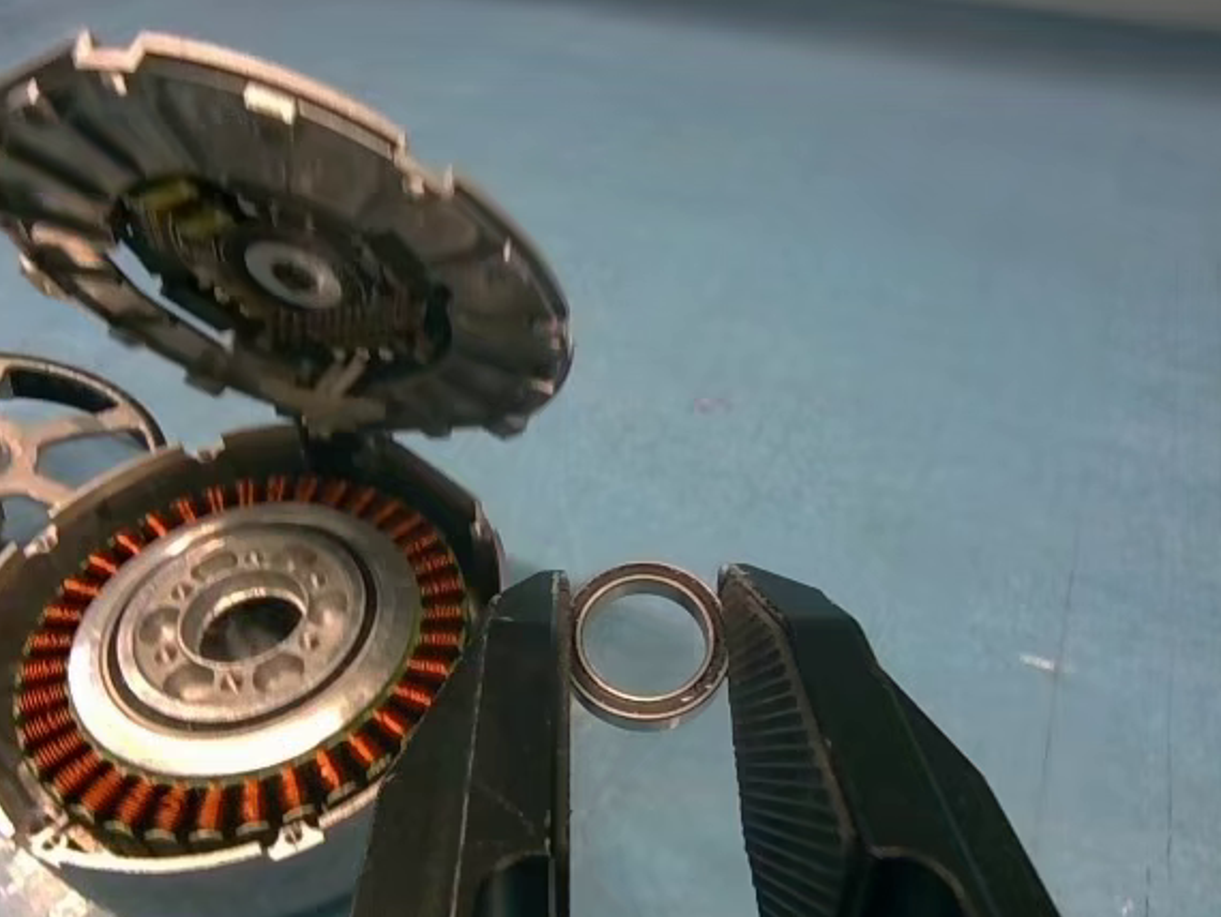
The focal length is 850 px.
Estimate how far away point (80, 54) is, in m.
0.097
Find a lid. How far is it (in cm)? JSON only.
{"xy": [335, 281], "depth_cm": 13.8}
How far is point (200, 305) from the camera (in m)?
0.152
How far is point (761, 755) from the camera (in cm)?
8.4
